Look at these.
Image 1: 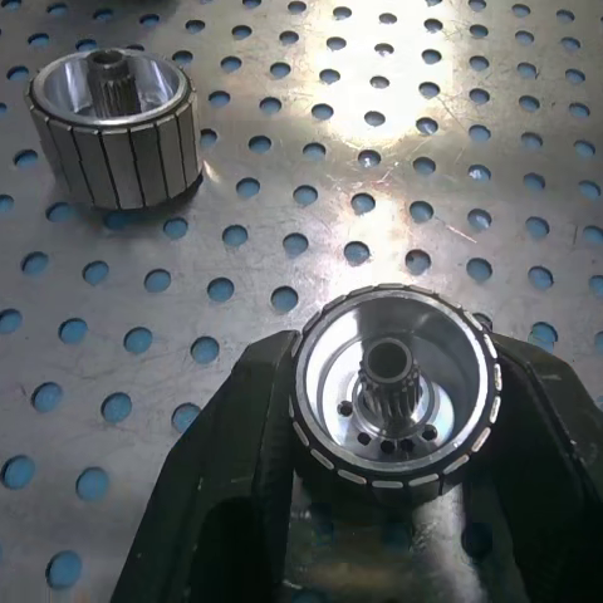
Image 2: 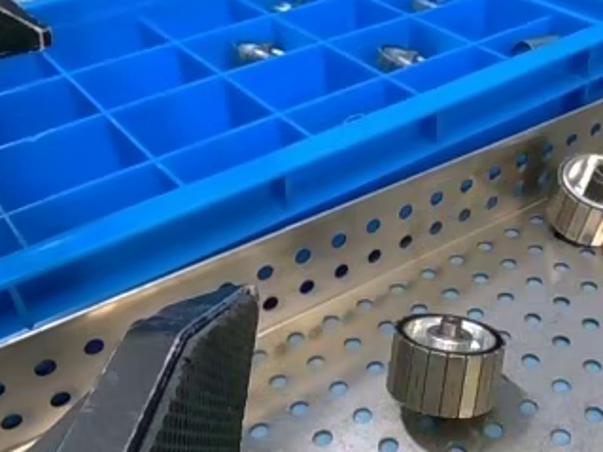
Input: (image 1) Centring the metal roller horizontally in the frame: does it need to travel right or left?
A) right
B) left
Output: A)
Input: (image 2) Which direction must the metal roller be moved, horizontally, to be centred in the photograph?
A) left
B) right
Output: A)
